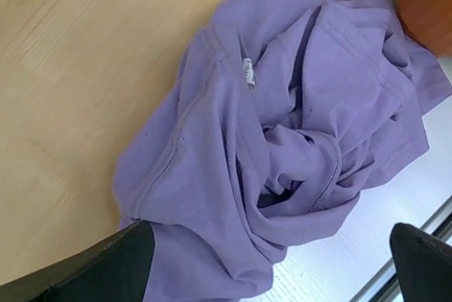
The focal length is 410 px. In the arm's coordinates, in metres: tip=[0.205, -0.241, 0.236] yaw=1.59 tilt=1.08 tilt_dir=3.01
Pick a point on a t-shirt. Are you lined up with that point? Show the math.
T-shirt: at (279, 157)
Where the gripper would land if lowered vertically: (222, 245)
Gap right in the image ~ 0.037 m
Gap up in the image ~ 0.062 m
Image right, in the arm's axes = (cos(yaw), sin(yaw)) = (cos(1.59), sin(1.59)) = (-0.019, 1.000)
Image up, in the arm's axes = (-sin(yaw), cos(yaw)) = (-1.000, -0.019)
Move = gap right * image right + gap up * image up = 0.037 * (-0.019, 1.000) + 0.062 * (-1.000, -0.019) = (-0.063, 0.036) m
Target = tip + move = (0.205, -0.241) + (-0.063, 0.036) = (0.142, -0.205) m
Distance to move = sqrt((-0.063)**2 + 0.036**2) = 0.073 m
Lined up (within 0.02 m)? 0.073 >= 0.02, so no
